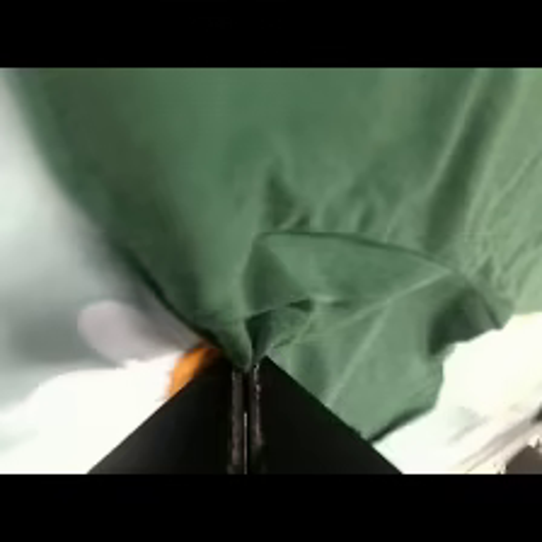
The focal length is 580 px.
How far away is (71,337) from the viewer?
0.134 m

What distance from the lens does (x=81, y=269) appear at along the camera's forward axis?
126 millimetres

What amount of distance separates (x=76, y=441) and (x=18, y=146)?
0.083 m

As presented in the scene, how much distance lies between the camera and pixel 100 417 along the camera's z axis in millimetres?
155

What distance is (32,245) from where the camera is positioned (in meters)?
0.116

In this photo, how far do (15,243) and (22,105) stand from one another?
27 millimetres

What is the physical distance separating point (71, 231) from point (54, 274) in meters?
0.010

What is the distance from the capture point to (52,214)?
4.52 inches

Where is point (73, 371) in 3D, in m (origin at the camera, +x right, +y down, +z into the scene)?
(-0.043, 0.022, 0.140)

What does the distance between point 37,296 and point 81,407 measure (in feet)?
0.127

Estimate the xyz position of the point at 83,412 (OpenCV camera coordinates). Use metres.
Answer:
(-0.044, 0.034, 0.150)

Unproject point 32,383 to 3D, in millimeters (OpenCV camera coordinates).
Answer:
(-51, 24, 134)

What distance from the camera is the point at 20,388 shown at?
133 mm

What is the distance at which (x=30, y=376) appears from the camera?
13.2 cm

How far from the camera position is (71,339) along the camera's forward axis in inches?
5.28

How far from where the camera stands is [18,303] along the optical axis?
121 millimetres
